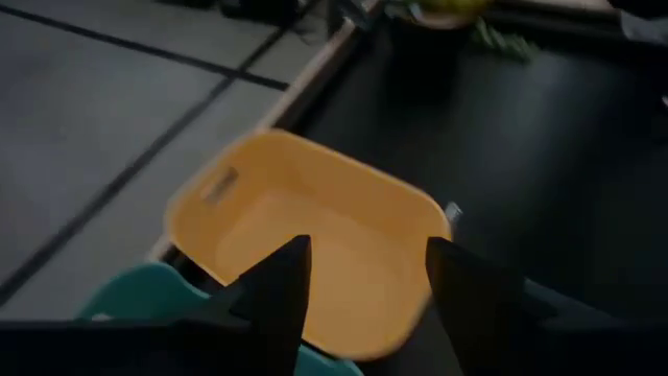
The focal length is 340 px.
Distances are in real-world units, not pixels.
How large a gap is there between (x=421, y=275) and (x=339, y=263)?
57 millimetres

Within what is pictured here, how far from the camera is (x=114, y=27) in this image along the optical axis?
2120 mm

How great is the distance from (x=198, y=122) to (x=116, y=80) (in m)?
0.621

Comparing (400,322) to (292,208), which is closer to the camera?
(400,322)

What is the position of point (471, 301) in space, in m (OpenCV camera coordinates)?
(0.031, 0.025, 0.078)

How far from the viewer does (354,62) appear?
1.293 ft

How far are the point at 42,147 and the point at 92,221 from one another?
1.810ft

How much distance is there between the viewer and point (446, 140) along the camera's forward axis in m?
0.316

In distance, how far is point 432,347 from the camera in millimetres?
208

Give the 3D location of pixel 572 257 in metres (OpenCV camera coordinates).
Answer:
(0.170, 0.048, 0.241)

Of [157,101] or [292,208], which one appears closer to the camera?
[292,208]

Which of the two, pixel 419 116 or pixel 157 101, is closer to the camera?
pixel 419 116

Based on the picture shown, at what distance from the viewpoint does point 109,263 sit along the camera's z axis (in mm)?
1118

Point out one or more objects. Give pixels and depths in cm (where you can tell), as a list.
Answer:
- yellow bin (313, 230)
- teal bin (136, 297): 19.0 cm

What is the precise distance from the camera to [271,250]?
246 mm

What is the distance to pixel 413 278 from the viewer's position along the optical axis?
0.748 ft

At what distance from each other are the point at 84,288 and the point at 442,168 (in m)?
1.232

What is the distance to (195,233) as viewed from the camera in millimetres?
216
